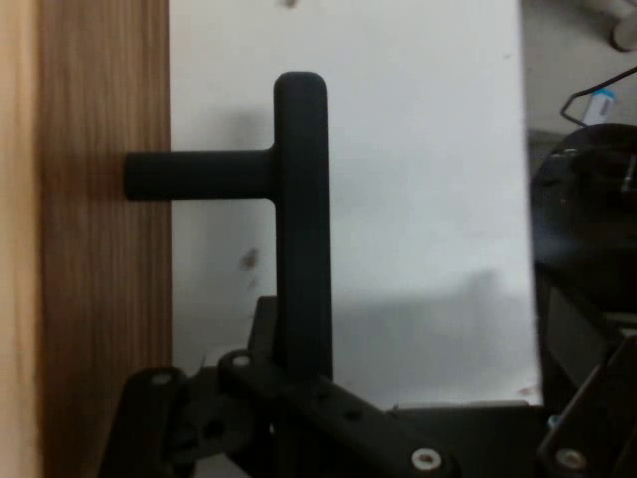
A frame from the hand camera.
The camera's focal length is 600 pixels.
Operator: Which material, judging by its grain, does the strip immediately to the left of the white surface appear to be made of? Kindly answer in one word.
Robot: Wood
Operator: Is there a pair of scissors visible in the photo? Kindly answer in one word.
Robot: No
Operator: Which is further into the scene, point column 443, row 399 or the spot at column 300, row 219?
Robot: point column 443, row 399
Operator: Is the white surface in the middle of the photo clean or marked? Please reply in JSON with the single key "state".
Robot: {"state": "marked"}
